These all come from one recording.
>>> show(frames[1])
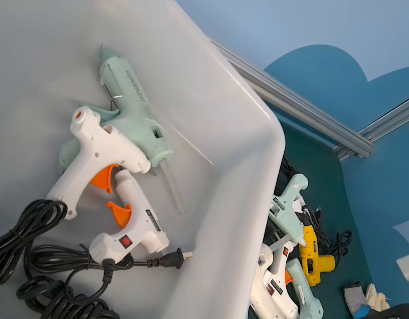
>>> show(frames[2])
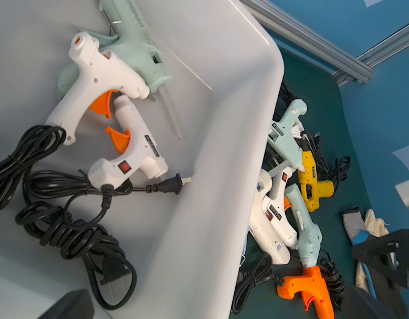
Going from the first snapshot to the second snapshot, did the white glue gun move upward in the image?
yes

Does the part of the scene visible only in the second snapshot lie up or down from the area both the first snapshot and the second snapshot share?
down

